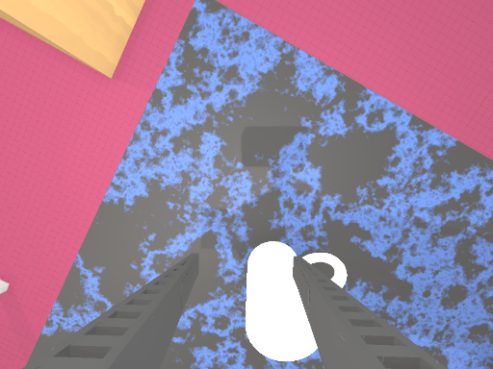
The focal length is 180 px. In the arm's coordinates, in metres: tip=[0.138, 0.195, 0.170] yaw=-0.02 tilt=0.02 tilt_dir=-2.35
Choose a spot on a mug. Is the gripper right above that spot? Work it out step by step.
Mug: pixel (281, 309)
Spot straight below the gripper: (247, 223)
Gap right in the image ~ 0.040 m
Gap up in the image ~ -0.083 m
Image right, in the arm's axes = (cos(yaw), sin(yaw)) = (cos(-0.02), sin(-0.02)) = (1.000, -0.020)
Image up, in the arm's axes = (-sin(yaw), cos(yaw)) = (0.020, 1.000)
Move = gap right * image right + gap up * image up = 0.040 * (1.000, -0.020) + (-0.083) * (0.020, 1.000) = (0.038, -0.084) m
Target = tip + move = (0.138, 0.195) + (0.038, -0.084) = (0.176, 0.111) m
Distance to move = sqrt(0.038**2 + (-0.084)**2) = 0.092 m
Lined up (within 0.02 m)? 0.092 >= 0.02, so no
